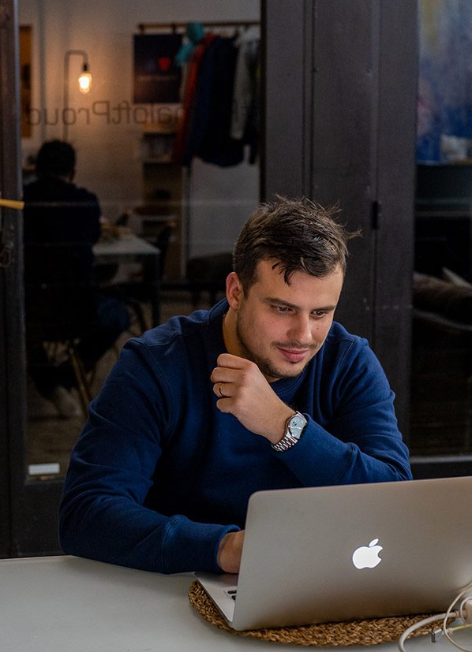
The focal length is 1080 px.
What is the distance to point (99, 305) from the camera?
343 centimetres

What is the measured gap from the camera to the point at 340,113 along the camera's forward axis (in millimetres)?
3400

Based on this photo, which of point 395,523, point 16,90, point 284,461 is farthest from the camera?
point 16,90

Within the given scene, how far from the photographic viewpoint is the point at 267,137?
3381 millimetres

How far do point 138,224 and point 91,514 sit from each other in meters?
1.95

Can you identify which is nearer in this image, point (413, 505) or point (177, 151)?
point (413, 505)

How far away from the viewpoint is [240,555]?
1432 mm

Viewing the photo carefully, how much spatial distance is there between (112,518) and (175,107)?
2.09 meters

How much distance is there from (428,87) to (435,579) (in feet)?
8.12

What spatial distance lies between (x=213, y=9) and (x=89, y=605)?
2.39 metres

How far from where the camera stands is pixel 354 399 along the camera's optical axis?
74.2 inches

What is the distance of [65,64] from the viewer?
3287 millimetres

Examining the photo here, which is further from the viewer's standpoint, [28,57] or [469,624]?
[28,57]

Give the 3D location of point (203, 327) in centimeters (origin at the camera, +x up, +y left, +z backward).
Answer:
(0, 6, -187)

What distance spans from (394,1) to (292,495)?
8.35 feet

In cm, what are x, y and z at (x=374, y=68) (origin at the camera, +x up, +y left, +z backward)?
(81, -44, -341)

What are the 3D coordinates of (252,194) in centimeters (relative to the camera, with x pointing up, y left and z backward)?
(42, -5, -345)

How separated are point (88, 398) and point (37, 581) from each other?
202cm

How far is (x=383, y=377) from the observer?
6.45 ft

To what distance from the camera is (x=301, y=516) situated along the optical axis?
1220 mm

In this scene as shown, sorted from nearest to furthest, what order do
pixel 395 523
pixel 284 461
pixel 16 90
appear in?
pixel 395 523 → pixel 284 461 → pixel 16 90

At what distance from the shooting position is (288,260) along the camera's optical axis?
171cm

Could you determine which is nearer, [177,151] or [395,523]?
[395,523]
